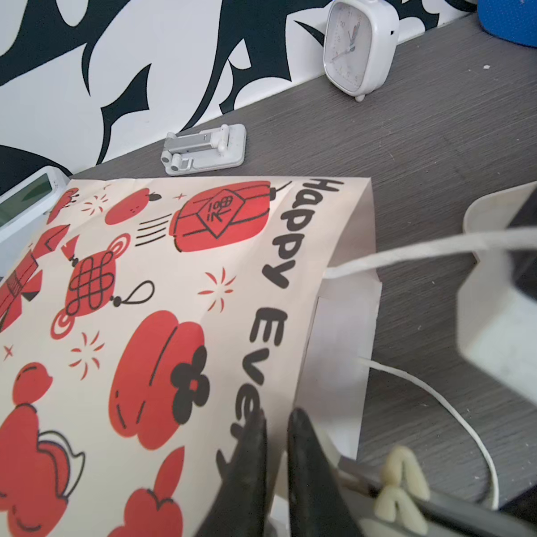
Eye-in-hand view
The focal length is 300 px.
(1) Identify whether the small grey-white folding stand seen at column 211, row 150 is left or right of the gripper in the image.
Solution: Left.
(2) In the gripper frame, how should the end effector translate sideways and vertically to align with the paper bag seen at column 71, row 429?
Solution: Left by 9.4 cm, then down by 4.4 cm.
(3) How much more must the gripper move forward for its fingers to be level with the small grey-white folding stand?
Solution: 34.5 cm.
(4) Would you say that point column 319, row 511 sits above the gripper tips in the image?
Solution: No.
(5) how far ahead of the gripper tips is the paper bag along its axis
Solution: 3.2 cm.
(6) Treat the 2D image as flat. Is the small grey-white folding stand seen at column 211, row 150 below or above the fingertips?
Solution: Above.
